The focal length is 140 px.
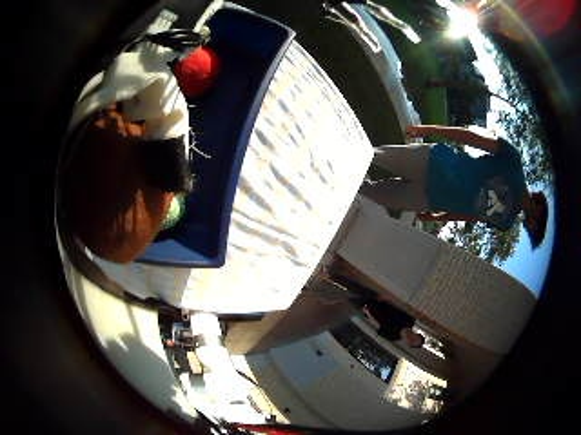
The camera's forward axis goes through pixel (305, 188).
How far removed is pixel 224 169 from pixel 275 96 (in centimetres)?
18.8

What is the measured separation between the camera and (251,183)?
0.259 metres

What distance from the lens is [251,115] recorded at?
140 mm

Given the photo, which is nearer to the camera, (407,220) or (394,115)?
(394,115)

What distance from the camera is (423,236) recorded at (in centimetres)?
116.1

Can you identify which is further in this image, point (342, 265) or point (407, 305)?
point (342, 265)

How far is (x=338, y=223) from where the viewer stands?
18.34 inches

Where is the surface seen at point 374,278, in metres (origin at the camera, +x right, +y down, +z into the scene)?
(0.859, 0.916, 1.352)

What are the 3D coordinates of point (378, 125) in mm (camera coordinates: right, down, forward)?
(1098, -1077, 1636)

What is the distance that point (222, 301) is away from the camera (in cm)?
28.5

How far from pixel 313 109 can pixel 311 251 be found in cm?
40.3

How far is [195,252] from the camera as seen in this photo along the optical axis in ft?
0.524

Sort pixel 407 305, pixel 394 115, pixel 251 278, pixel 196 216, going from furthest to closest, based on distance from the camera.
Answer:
1. pixel 394 115
2. pixel 407 305
3. pixel 251 278
4. pixel 196 216

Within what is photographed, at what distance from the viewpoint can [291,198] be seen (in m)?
0.324

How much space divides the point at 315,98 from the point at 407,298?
1800 millimetres

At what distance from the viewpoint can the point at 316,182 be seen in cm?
35.5

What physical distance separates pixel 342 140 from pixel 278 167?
21.3 centimetres

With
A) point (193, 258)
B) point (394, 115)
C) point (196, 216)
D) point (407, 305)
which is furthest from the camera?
point (394, 115)

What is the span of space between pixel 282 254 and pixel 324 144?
31.5cm

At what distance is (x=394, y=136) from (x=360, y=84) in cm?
126.7

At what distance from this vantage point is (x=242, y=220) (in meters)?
0.268

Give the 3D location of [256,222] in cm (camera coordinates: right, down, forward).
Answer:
(-9.9, 4.7, 28.9)

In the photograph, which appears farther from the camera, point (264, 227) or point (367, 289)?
point (367, 289)
